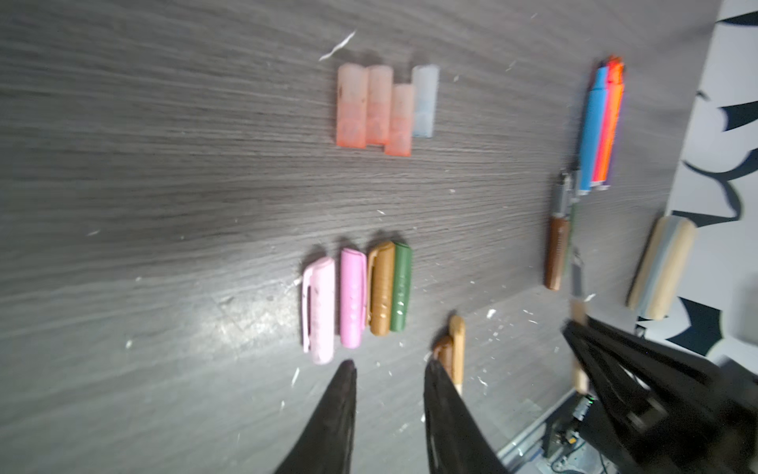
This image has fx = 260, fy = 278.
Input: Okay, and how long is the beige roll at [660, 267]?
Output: 17.8 centimeters.
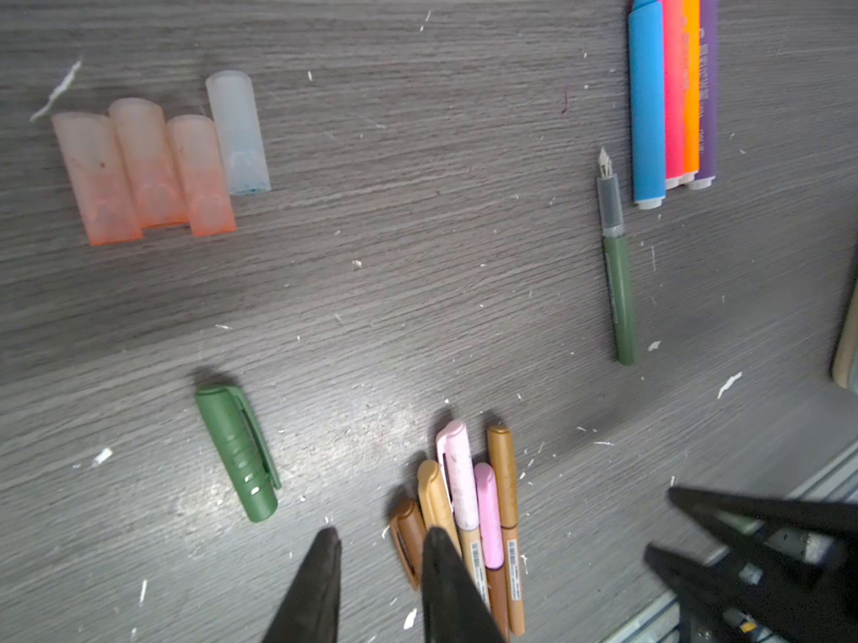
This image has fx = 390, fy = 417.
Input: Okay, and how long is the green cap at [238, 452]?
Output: 5.7 centimeters.
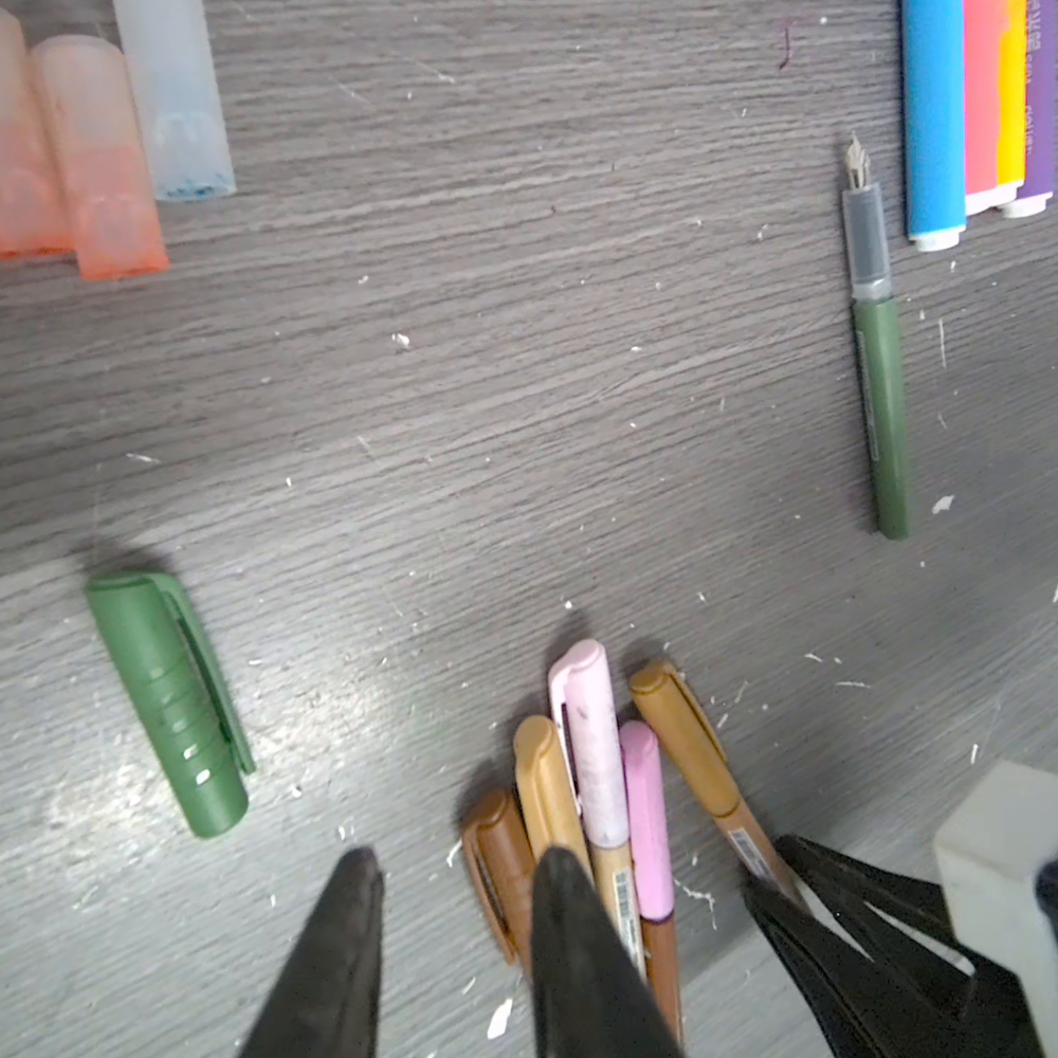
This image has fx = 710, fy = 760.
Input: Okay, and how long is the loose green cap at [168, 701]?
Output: 5.8 centimeters.
